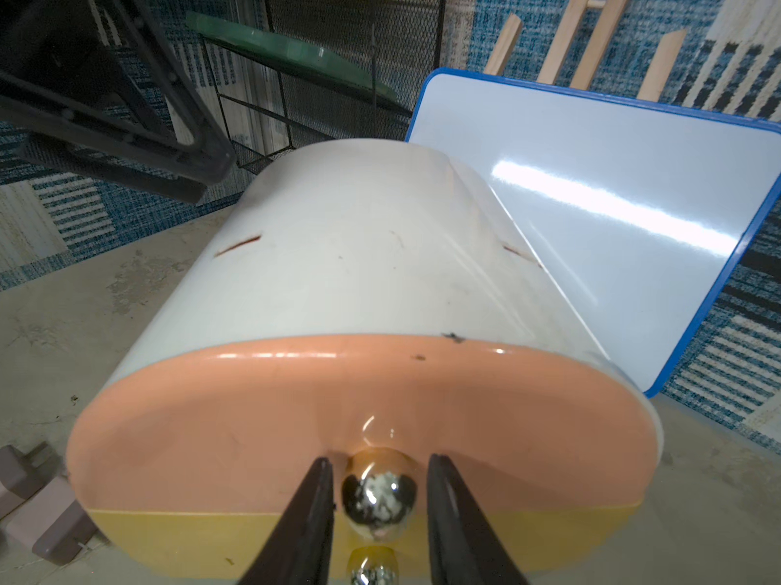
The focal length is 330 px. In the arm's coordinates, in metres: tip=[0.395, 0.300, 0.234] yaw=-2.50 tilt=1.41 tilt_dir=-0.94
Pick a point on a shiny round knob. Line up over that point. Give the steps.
Shiny round knob: pixel (378, 499)
Going straight down, the gripper lands at: (384, 477)
Gap right in the image ≈ -0.001 m
Gap up in the image ≈ -0.006 m
Image right, in the arm's axes = (cos(yaw), sin(yaw)) = (cos(-2.50), sin(-2.50)) = (-0.801, -0.598)
Image up, in the arm's axes = (-sin(yaw), cos(yaw)) = (0.598, -0.801)
Move = gap right × image right + gap up × image up = -0.001 × (-0.801, -0.598) + (-0.006) × (0.598, -0.801) = (-0.003, 0.005) m
Goal = tip + move = (0.395, 0.300) + (-0.003, 0.005) = (0.392, 0.305) m
Distance to move = √((-0.003)² + 0.005²) = 0.006 m
Lined up before the move (within 0.02 m)? 0.006 < 0.02, so yes
